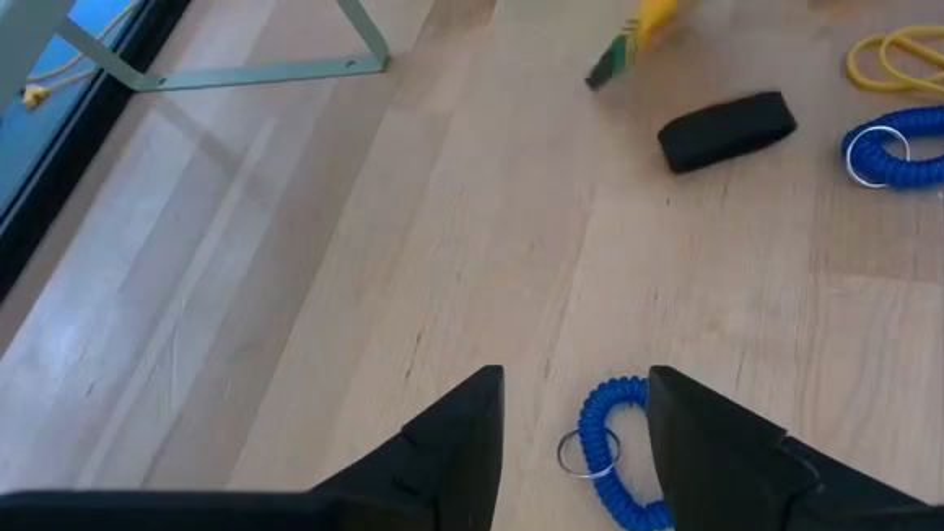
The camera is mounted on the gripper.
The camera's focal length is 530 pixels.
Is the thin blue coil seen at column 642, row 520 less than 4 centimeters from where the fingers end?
Nope
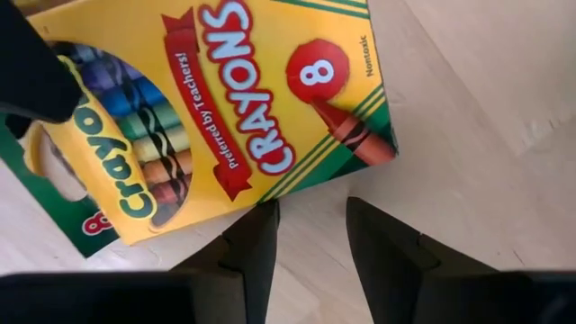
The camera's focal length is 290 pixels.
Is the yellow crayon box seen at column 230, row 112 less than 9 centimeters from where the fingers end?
Yep
